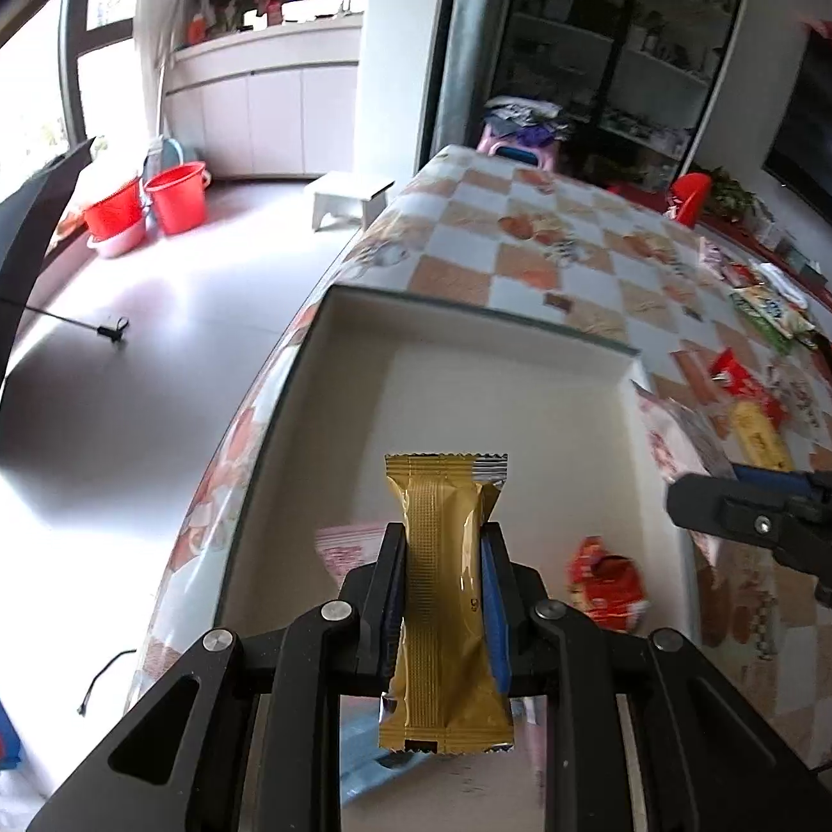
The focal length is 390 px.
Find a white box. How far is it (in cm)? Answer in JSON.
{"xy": [336, 397], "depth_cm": 21.3}
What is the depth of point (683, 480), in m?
0.114
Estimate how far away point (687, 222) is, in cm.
113.1
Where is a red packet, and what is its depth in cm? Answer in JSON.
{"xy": [607, 585], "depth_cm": 15.0}
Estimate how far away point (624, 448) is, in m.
0.228
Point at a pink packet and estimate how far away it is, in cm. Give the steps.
Pixel: (349, 550)
Endpoints: (322, 561), (380, 524)
Span in pixels = √((380 - 322)² + (561 - 524)²) = 69 px
Actual span ≈ 3.2 cm
Depth = focal length × actual span / span in pixels = 390 × 3.2 / 69 = 18.1 cm
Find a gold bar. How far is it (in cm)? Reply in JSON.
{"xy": [443, 602], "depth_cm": 9.9}
